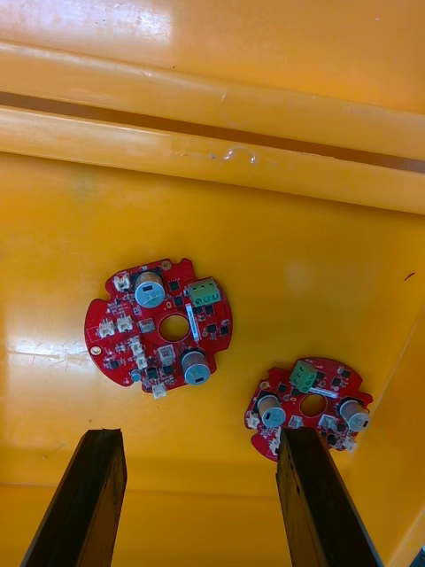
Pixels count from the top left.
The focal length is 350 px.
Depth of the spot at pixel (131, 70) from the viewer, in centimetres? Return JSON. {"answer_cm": 11}
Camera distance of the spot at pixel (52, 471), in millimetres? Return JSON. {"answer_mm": 277}
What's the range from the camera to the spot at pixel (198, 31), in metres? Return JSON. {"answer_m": 0.16}
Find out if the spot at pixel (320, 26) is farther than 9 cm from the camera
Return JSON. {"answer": true}
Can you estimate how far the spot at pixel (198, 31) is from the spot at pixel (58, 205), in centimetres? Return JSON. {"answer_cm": 11}
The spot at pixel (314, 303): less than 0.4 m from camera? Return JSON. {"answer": true}
